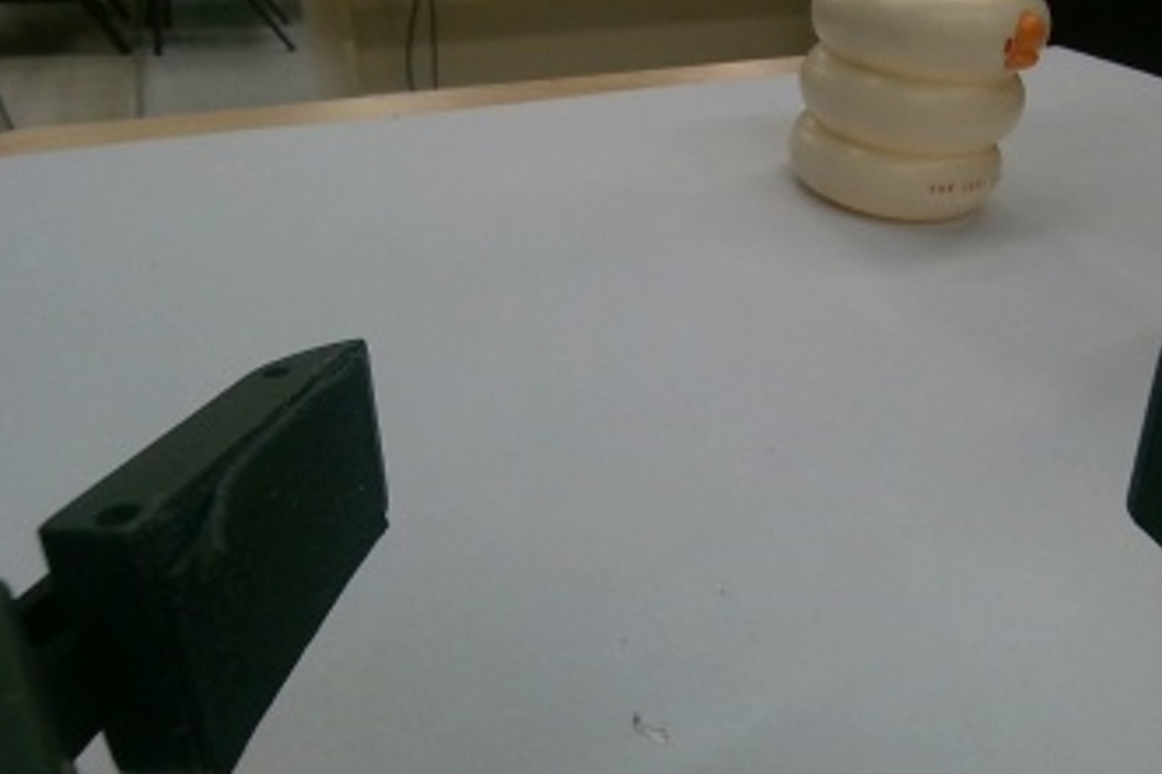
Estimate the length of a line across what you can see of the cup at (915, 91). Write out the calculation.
Actual size ≈ 9.9 cm
Edges: (801, 73), (1023, 108)
Size in pixels = sqrt((1023 - 801)^2 + (108 - 73)^2) = 225 px
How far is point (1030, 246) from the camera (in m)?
0.35
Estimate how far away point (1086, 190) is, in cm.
40.9
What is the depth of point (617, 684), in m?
0.16
